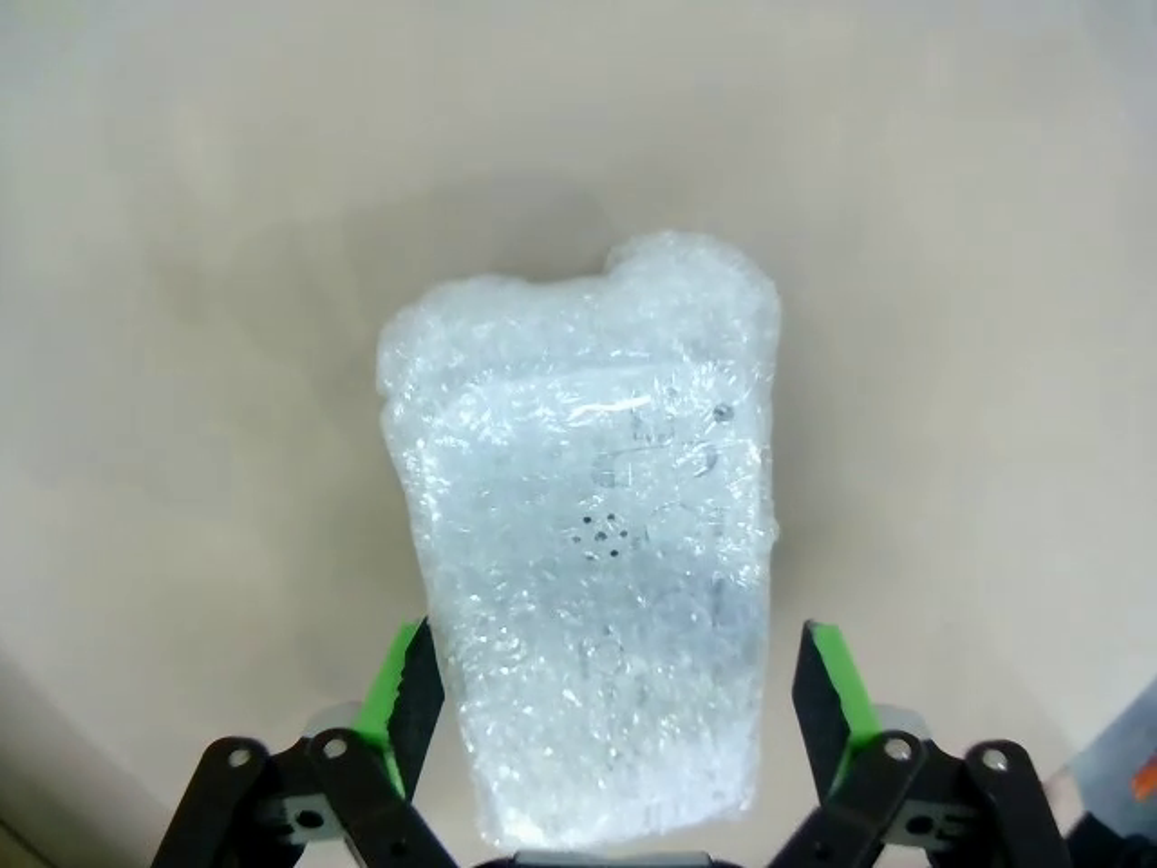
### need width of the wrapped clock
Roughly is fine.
76 millimeters

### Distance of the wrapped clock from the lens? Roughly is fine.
133 millimeters

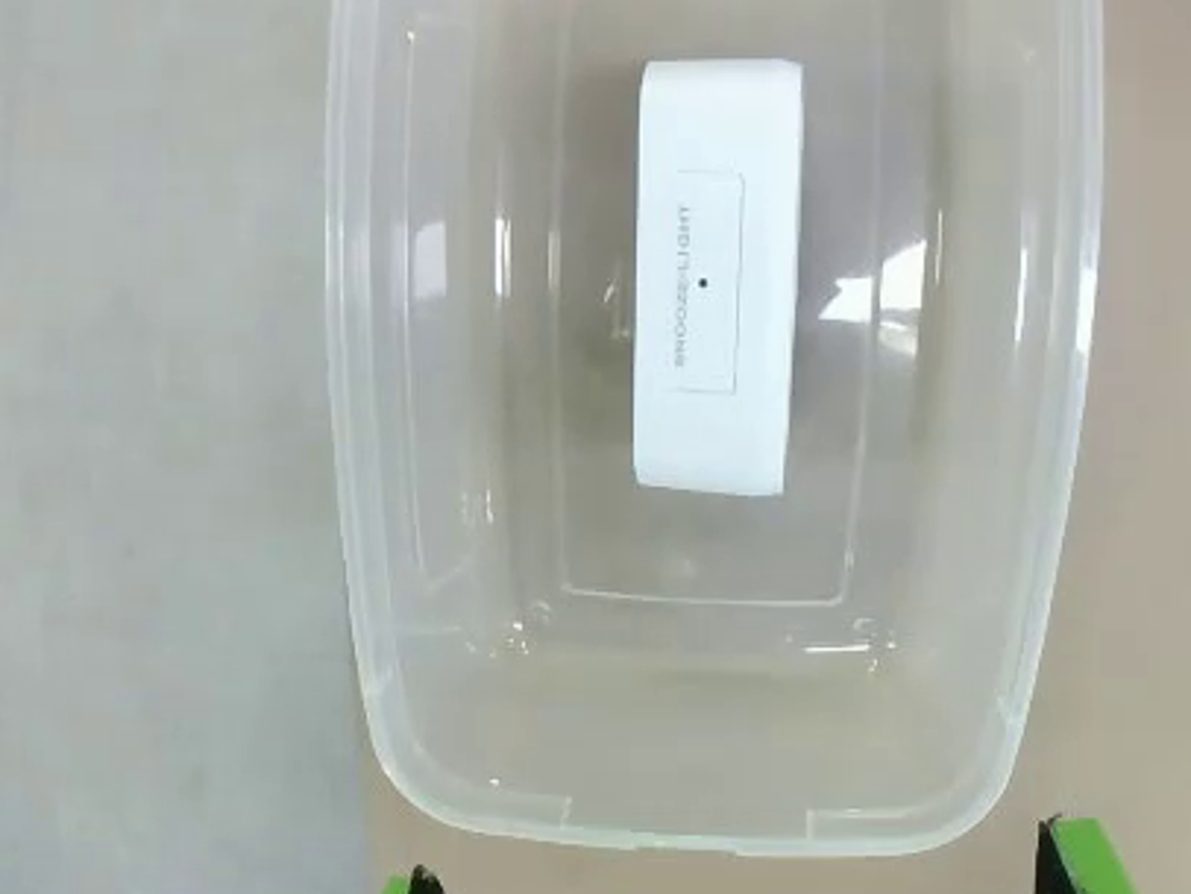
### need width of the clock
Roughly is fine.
48 millimeters

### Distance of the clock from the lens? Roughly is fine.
307 millimeters

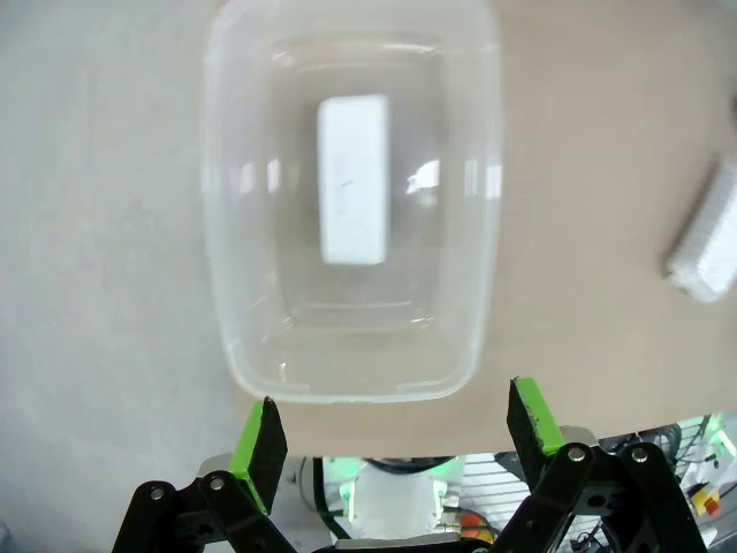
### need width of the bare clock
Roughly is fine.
56 millimeters

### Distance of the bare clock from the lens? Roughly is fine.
320 millimeters

